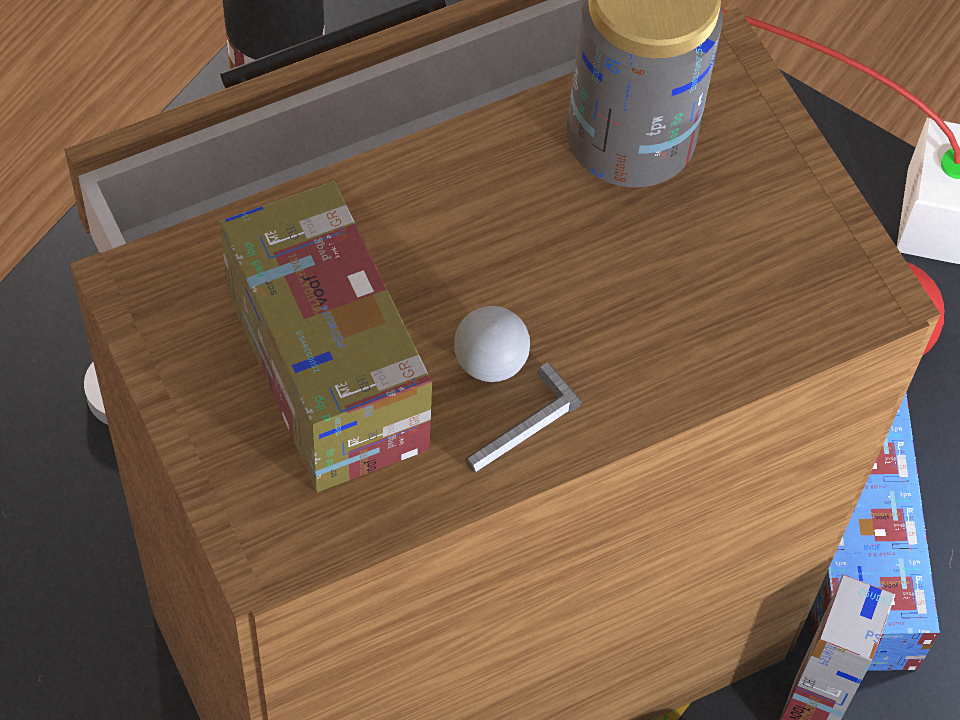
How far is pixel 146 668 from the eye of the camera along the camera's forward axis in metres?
1.65

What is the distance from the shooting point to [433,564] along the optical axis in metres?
1.19

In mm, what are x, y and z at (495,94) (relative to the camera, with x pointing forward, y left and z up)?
(1405, -10, 164)

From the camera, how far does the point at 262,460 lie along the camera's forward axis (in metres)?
1.18

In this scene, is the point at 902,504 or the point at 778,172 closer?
the point at 778,172

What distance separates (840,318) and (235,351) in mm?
326

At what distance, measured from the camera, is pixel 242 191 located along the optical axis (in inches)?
53.74

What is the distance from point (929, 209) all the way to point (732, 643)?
1.363ft

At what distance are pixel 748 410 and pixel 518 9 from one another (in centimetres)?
30.3

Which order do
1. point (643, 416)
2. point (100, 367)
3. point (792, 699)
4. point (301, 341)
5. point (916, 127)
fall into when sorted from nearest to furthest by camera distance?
point (301, 341), point (643, 416), point (100, 367), point (792, 699), point (916, 127)

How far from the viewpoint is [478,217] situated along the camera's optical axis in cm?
125.1

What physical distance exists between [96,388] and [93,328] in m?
0.50

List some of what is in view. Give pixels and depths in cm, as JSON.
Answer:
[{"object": "box", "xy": [327, 335], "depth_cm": 112.5}]

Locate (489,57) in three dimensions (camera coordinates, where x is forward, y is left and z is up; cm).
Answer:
(137.3, -0.6, 18.3)

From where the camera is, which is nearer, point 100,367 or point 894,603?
point 100,367

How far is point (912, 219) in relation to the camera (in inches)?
70.84

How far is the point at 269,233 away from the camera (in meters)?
1.15

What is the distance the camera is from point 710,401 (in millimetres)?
1203
